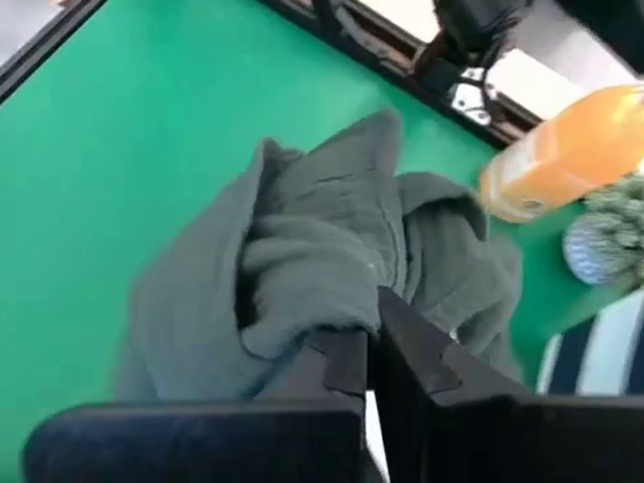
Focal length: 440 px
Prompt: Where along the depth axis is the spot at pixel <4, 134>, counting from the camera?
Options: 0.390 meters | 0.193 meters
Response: 0.390 meters

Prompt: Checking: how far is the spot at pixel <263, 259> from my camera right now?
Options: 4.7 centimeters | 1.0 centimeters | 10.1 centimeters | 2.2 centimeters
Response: 10.1 centimeters

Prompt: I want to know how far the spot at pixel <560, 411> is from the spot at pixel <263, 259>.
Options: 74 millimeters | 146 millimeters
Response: 74 millimeters

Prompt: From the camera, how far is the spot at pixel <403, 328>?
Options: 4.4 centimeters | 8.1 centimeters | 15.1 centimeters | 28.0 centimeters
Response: 8.1 centimeters

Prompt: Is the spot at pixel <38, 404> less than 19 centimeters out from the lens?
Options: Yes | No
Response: No

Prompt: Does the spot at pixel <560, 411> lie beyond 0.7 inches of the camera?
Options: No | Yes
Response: Yes

